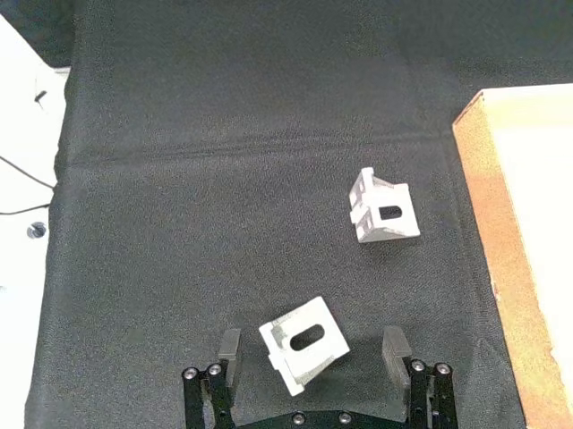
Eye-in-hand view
1. In this image, which is closer: the iron at pixel 304,356 or pixel 393,145?
The iron at pixel 304,356, it seems.
2. Quick one: depth of pixel 448,122 (millimetres)? A rough figure will do.
Depth: 253 mm.
3. How far from the camera would you say pixel 451,212 is (millimetres)? A rough figure will do.
Estimated at 233 mm.
4. Please report the distance between the lens and pixel 163,82. [millimetres] A rough figure will do.
Pixel 163,82 sits about 253 mm away.
5. How far from the camera would you say pixel 240,162 is (millimetres)? A rough figure will do.
About 237 mm from the camera.
6. Say the depth of pixel 523,122. [millimetres] A rough figure will do.
It's 246 mm away.
7. I'm wondering how far the iron at pixel 304,356 is from pixel 451,212. [millimetres] A rough figure will do.
It comes to 133 mm.
8. How much distance separates the camera from pixel 94,111 (millimetres)? A rough figure will do.
Looks like 244 mm.
